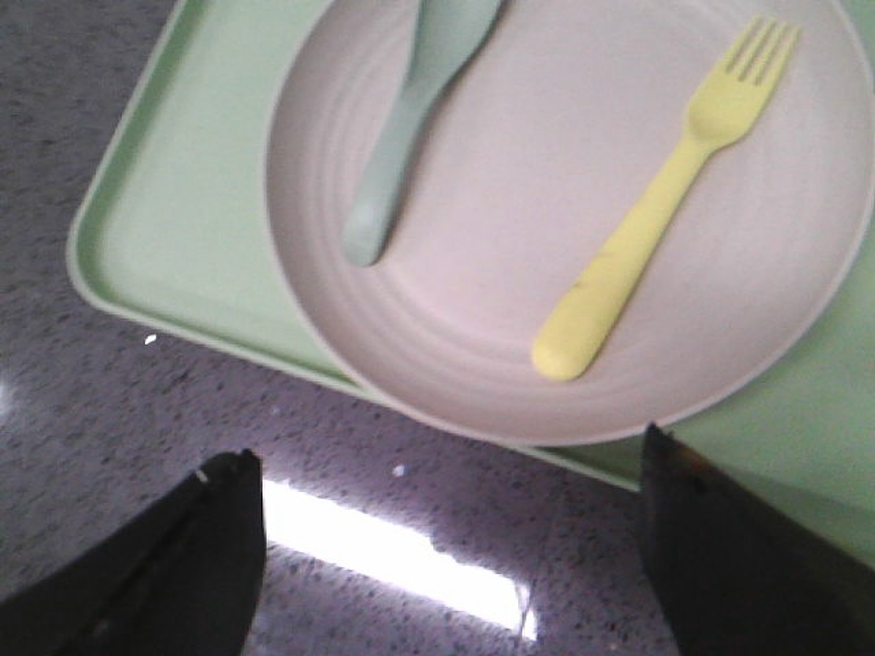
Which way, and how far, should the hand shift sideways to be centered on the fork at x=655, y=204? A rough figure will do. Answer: 8cm to the right
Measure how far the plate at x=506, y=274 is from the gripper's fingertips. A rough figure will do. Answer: roughly 17cm
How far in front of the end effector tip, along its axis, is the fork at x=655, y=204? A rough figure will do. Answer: roughly 16cm
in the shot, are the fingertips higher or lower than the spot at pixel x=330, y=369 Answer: lower
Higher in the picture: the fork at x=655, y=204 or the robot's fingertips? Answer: the fork at x=655, y=204
